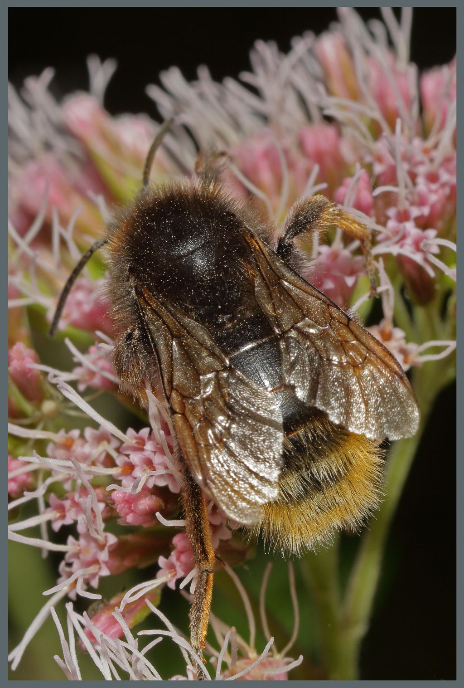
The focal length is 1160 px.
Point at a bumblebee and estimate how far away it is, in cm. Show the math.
Location: (250, 366)
Edge pixels: (151, 147), (324, 535)
Span in pixels = sqrt((324 - 151)^2 + (535 - 147)^2) = 425 px
Actual span: about 1.6 cm
Depth = focal length * actual span / span in pixels = 1160 * 1.6 / 425 = 4.4 cm
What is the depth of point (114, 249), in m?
0.047
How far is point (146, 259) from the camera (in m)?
0.045
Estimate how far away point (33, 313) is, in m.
0.059
